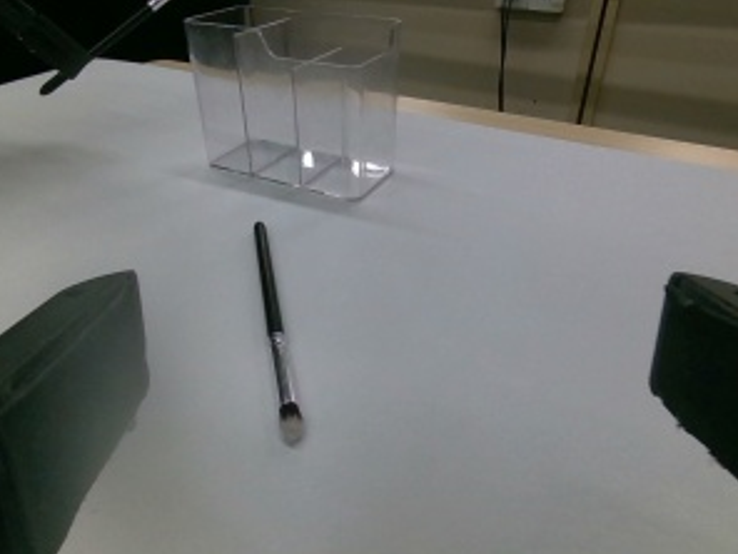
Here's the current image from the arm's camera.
[INFO] the organizer width, estimated: 13.3 centimetres
[INFO] range the organizer at <295, 68> to the pen at <290, 417>: 20.5 centimetres
[INFO] less depth (the organizer vs the pen at <290, 417>): the pen
